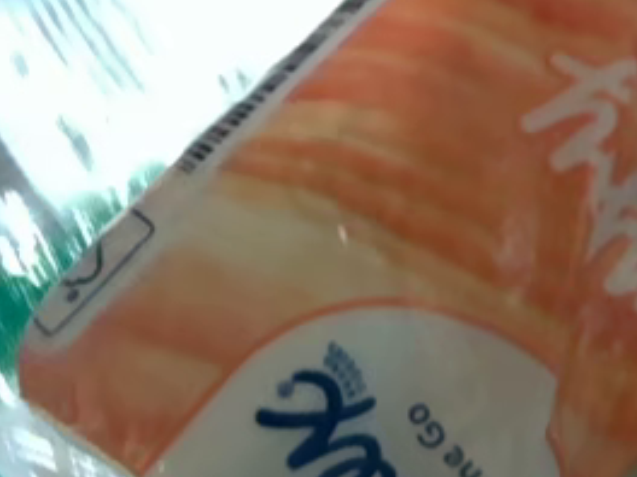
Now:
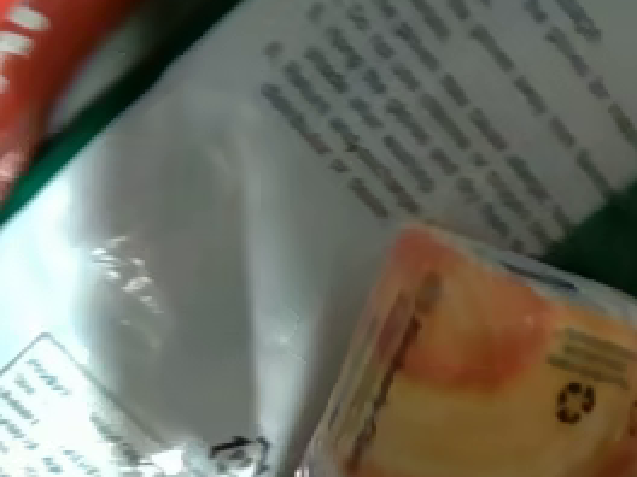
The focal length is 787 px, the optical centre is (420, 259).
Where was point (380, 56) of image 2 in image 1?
out of view
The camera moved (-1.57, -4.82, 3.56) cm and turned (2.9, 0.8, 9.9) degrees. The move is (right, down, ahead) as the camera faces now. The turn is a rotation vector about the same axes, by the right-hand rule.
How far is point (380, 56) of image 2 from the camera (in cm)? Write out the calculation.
Match in image 1: out of view, so can't triangulate
Depth by eye ≈ 10.0 cm
